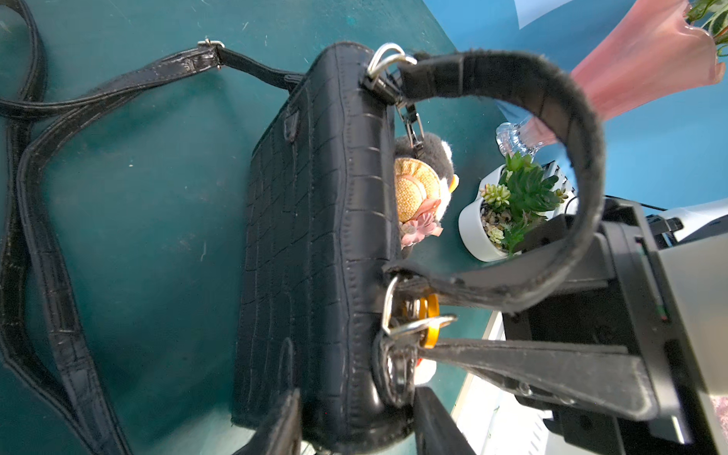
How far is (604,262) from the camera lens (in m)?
0.105

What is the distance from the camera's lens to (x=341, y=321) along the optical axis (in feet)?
0.295

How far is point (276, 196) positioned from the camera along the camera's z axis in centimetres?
15.3

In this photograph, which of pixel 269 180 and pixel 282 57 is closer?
pixel 269 180

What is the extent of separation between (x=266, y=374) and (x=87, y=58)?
242mm

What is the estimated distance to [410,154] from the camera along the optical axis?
16.8 cm

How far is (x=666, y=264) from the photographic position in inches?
4.18

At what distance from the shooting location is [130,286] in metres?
0.159

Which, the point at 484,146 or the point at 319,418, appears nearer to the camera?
the point at 319,418

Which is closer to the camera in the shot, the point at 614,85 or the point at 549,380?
the point at 549,380

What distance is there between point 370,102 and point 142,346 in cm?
18.6

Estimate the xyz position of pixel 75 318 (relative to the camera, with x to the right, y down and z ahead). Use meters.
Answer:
(-0.162, 0.048, 0.141)

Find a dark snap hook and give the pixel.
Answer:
(410, 125)

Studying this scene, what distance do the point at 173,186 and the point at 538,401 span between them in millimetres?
251

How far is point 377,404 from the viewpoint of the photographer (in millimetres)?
83

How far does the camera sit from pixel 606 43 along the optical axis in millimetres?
343

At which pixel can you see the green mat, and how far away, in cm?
(153, 175), 18.4 cm

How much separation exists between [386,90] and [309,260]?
0.080 meters

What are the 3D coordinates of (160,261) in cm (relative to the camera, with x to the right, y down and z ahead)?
(-13.6, 2.2, 17.1)
